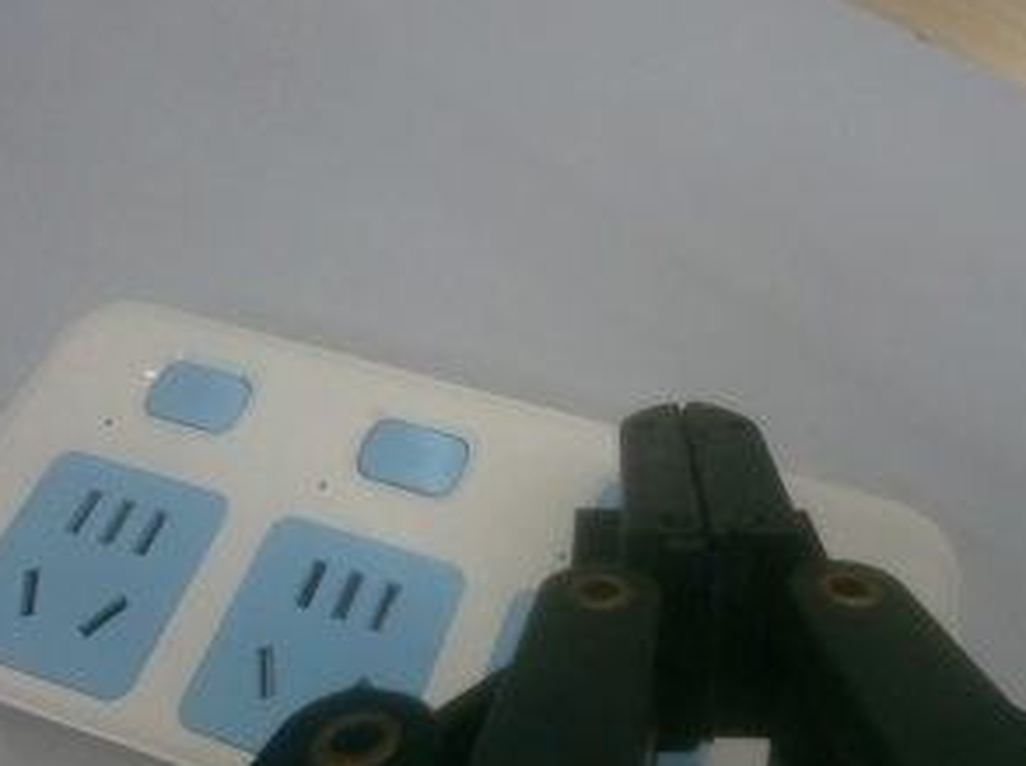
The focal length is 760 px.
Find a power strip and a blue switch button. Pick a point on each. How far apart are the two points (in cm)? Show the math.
Power strip: pixel (253, 522), depth ≈ 12.5 cm
Blue switch button: pixel (201, 393), depth ≈ 13.6 cm
Gap in the image plane ≈ 2.6 cm
Depth gap = 13.6 − 12.5 = 1.1 cm
Distance = √(gap in the image plane² + depth gap²) = √(2.6² + 1.1²) = 2.8 cm
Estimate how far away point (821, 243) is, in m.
0.188
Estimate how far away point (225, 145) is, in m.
0.202
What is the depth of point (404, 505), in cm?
12.6
